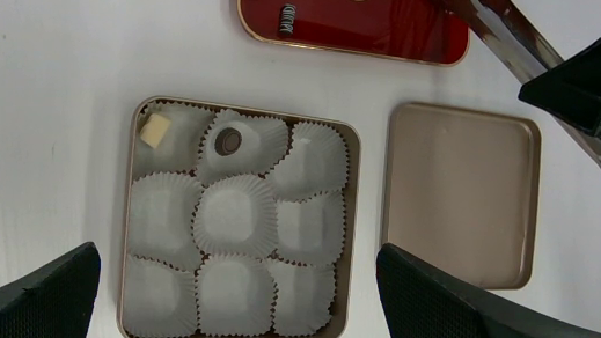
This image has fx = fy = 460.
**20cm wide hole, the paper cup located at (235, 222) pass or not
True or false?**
true

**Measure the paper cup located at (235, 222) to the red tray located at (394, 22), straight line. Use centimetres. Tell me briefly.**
Close to 25.1cm.

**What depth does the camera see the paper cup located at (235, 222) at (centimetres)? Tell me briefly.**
38.5cm, roughly.

